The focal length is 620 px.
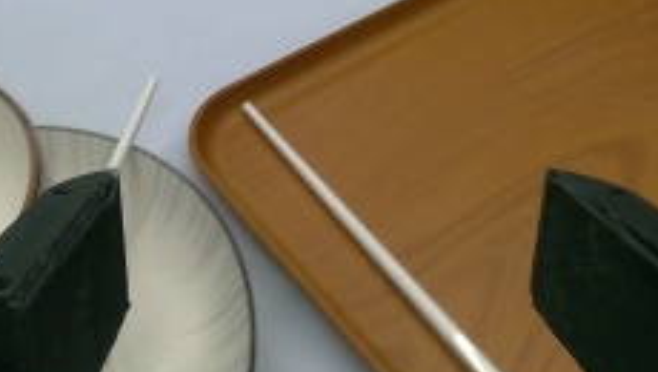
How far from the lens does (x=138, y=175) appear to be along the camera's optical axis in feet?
0.726

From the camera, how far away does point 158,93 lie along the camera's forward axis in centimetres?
28.2

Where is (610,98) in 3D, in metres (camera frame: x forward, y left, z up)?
(0.288, -0.124, 0.039)

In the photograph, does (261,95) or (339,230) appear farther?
(261,95)

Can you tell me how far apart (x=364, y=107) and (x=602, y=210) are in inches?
7.57

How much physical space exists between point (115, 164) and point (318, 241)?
7.9cm

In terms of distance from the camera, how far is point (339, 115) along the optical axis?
0.274 meters

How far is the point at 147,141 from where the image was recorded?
10.35 inches

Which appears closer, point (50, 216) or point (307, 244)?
point (50, 216)

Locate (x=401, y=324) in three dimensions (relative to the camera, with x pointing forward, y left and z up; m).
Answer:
(0.213, -0.024, -0.047)

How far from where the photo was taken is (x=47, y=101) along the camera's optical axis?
10.83 inches

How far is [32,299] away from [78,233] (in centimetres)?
1.5

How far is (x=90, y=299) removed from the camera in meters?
0.083

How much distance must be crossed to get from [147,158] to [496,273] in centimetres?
13.1

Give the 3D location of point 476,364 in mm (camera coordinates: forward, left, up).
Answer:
(203, -46, -57)

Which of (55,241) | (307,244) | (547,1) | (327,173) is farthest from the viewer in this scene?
(547,1)

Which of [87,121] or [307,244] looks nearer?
[307,244]

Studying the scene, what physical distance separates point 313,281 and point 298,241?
0.018 metres

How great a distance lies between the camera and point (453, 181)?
253 millimetres

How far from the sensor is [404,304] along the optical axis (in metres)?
0.218

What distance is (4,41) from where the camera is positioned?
0.302 meters

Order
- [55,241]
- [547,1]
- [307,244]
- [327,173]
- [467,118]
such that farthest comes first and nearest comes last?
[547,1] → [467,118] → [327,173] → [307,244] → [55,241]

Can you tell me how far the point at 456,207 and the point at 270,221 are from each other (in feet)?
0.236
